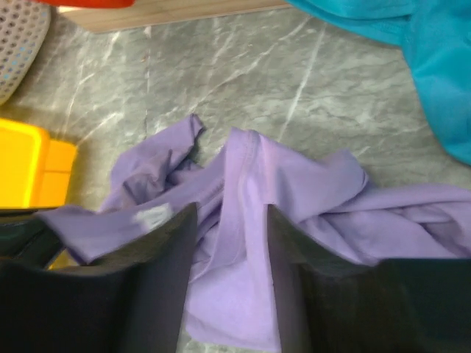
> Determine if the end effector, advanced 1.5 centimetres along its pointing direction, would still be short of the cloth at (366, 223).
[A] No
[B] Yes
B
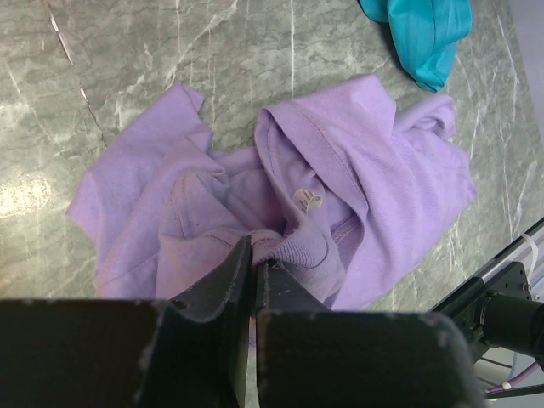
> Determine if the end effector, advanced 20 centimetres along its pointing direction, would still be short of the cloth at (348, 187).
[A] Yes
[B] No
B
